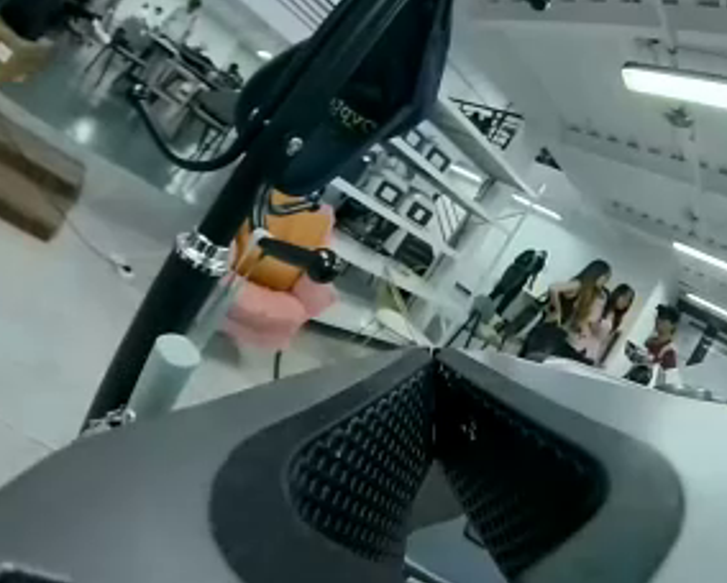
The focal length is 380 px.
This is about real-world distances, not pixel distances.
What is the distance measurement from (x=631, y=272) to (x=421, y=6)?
4.867 metres

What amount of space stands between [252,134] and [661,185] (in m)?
4.145

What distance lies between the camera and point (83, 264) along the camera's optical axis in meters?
1.722

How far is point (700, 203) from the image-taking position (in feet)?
9.565

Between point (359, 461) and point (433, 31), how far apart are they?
33.8cm

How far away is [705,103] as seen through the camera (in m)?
1.387

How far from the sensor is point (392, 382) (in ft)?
0.325

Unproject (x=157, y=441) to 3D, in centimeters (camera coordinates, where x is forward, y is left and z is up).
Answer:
(7.7, 4.0, -3.1)

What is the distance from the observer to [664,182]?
2971 mm

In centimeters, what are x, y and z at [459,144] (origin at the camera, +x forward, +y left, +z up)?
(285.5, -75.7, 114.9)

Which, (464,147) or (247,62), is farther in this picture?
(247,62)

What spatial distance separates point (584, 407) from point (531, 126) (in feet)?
13.128

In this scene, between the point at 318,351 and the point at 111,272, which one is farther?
the point at 318,351

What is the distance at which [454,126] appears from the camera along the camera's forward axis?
8.298 ft

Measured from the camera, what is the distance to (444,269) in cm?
372.7

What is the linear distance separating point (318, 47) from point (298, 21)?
16.722 ft

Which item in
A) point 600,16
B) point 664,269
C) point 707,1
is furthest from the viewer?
point 664,269

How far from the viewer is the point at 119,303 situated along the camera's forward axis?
173.1cm

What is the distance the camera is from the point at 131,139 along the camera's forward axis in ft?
9.633

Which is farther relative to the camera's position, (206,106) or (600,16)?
(206,106)

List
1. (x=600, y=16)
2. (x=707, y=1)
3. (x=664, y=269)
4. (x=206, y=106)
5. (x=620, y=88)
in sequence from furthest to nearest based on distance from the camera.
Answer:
1. (x=664, y=269)
2. (x=206, y=106)
3. (x=620, y=88)
4. (x=600, y=16)
5. (x=707, y=1)

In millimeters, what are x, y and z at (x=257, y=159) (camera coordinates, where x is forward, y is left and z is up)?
(306, 90, 104)

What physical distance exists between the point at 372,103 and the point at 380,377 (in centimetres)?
30.8
